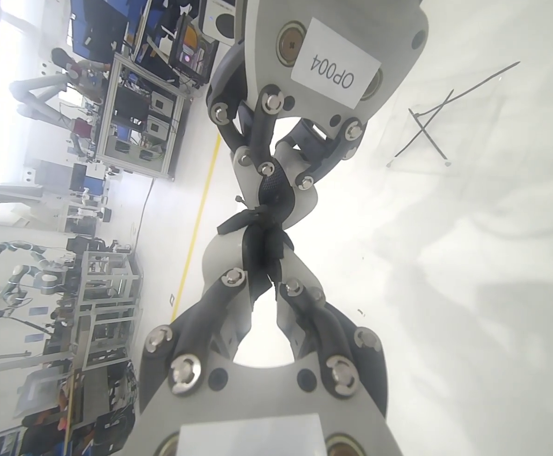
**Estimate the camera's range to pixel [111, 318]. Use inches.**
Looks like 119.8 inches.

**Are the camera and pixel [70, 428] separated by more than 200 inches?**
no

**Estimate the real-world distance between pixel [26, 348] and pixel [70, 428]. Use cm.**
Just about 166.8 centimetres.

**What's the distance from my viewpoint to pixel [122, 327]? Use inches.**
I'd say 133.3 inches.

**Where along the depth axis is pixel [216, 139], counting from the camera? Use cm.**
Maybe 225.7 centimetres.

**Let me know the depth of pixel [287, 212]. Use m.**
Its depth is about 0.128 metres.

